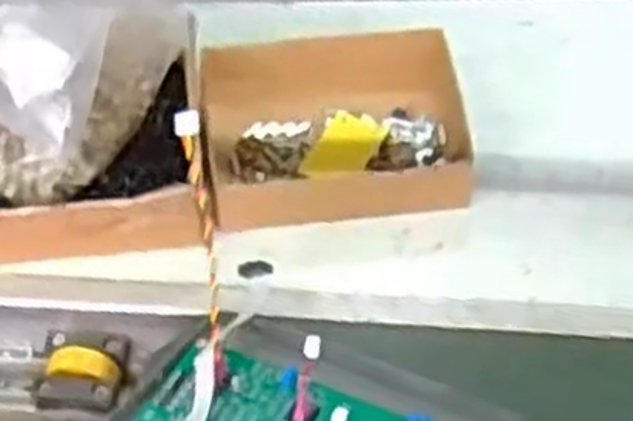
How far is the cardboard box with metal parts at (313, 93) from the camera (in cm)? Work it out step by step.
Edge pixels: (207, 141), (466, 115)
Physical size: about 17.9 cm
Apparent size = sqrt((466 - 207)^2 + (141 - 115)^2) = 260 px
Focal length: about 1170 px
Depth = focal length * physical size / apparent size = 1170 * 17.9 / 260 = 80.5 cm
